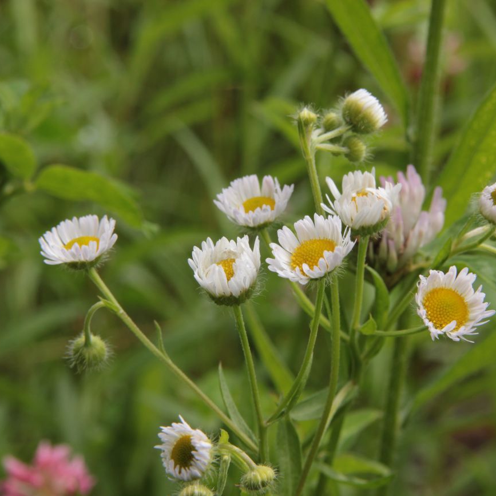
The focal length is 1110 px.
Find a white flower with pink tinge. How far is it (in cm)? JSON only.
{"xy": [409, 221], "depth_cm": 24.6}
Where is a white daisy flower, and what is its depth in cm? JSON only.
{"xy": [310, 248], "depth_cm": 22.0}
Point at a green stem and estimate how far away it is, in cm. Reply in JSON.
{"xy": [167, 359], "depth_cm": 21.7}
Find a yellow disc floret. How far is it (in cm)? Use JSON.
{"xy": [310, 253], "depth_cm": 21.9}
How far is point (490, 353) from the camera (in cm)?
27.4
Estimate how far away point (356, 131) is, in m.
0.240
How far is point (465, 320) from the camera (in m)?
0.217
